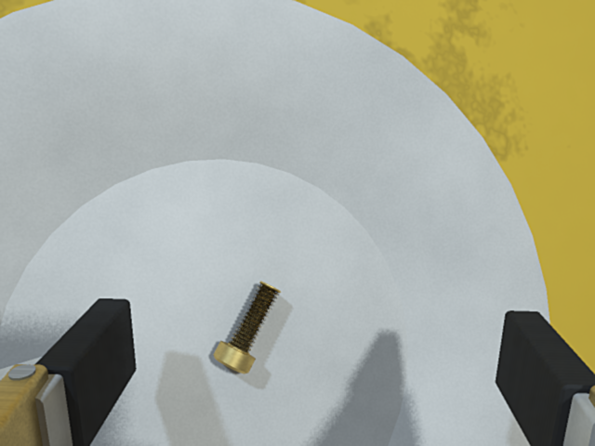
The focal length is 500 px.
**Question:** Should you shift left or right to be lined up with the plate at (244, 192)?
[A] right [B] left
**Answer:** B

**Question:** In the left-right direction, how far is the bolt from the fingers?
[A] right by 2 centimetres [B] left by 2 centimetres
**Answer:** B

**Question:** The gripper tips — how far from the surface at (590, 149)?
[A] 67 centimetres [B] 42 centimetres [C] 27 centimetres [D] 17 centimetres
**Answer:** D

